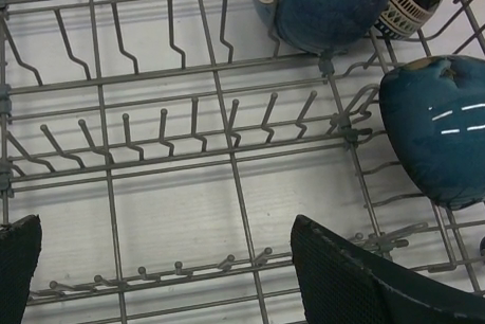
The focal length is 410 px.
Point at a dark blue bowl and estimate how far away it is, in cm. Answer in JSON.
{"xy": [448, 107], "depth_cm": 27.6}
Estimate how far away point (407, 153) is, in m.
0.291
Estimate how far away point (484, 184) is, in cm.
27.5
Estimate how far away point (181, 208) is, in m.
0.373
